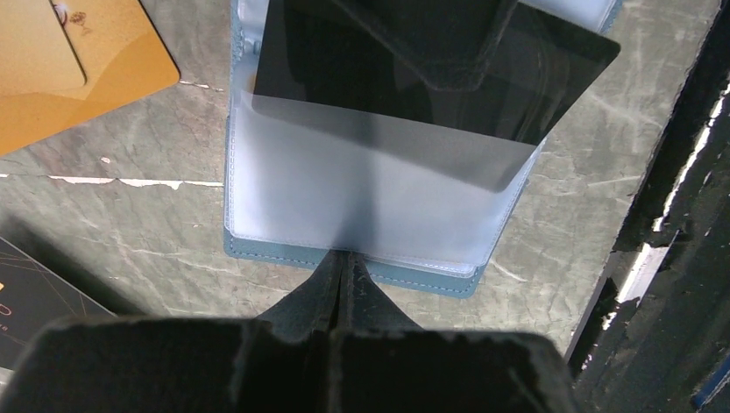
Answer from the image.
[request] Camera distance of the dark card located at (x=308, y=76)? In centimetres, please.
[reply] 10.4cm.
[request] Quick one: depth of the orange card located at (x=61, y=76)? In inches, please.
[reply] 4.8in.
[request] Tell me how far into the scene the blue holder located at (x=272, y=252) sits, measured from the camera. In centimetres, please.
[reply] 14.7cm.
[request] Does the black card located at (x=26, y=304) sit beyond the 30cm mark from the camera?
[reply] Nope.
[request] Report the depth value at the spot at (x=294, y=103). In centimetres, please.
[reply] 11.0cm.
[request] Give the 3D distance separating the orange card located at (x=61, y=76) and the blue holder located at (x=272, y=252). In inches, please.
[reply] 3.6in.
